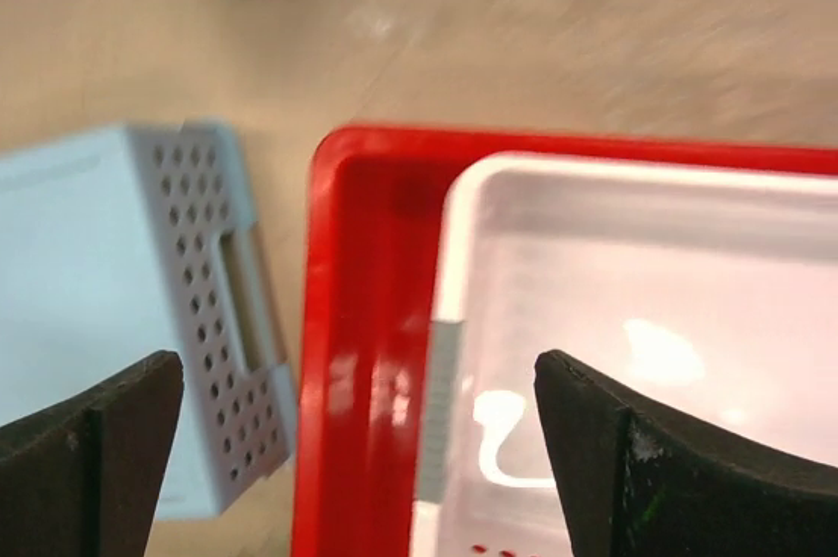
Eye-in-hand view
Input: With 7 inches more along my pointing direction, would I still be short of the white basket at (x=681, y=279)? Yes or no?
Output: no
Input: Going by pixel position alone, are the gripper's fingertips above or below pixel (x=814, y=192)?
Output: below
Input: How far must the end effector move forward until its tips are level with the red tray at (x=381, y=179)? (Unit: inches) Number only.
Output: 4.9
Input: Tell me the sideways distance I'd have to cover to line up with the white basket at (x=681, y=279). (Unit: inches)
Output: right: 6.2
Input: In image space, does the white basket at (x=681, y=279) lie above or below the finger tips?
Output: above
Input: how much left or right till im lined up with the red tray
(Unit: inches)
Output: right: 0.4
